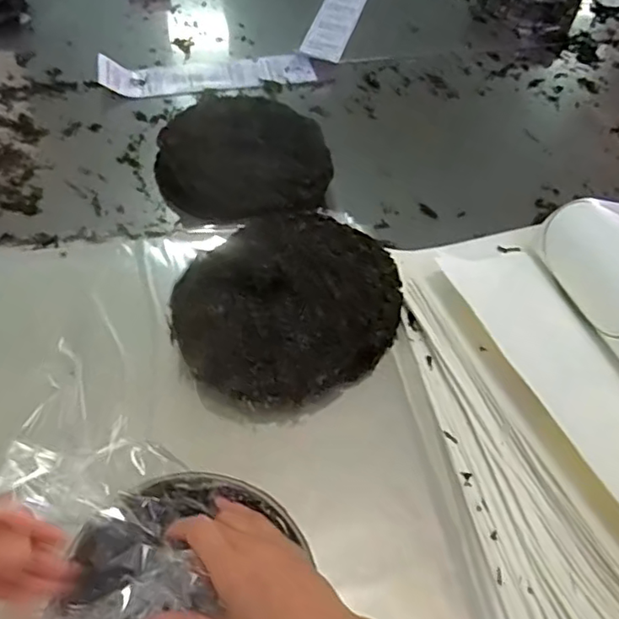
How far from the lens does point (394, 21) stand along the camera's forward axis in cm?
101.0

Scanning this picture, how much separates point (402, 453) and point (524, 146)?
0.528 meters

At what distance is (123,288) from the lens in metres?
0.611

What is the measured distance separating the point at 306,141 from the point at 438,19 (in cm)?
43.2

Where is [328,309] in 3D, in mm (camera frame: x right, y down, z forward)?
(19, 0, 578)

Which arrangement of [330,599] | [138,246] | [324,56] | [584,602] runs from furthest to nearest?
[324,56]
[138,246]
[584,602]
[330,599]

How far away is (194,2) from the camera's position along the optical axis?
1016 mm

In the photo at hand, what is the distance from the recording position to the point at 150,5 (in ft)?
3.284

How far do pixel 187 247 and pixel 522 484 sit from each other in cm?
41.4

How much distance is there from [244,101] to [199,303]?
14.51 inches

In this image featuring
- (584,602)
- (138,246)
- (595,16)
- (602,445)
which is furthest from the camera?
(595,16)

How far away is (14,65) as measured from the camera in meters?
0.892

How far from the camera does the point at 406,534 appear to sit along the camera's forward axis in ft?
1.612

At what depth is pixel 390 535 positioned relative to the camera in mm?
489

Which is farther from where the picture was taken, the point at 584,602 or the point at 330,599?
the point at 584,602

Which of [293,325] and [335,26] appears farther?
[335,26]

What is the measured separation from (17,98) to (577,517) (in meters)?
0.874

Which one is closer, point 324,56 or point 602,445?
point 602,445

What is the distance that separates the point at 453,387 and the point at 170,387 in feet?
0.911

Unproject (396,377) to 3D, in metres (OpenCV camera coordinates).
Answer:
(0.086, 0.067, 0.580)

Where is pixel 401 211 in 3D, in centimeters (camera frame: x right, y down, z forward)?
(11.7, -12.6, 75.4)

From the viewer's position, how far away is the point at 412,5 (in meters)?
1.045

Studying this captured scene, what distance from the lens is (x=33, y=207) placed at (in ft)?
2.352
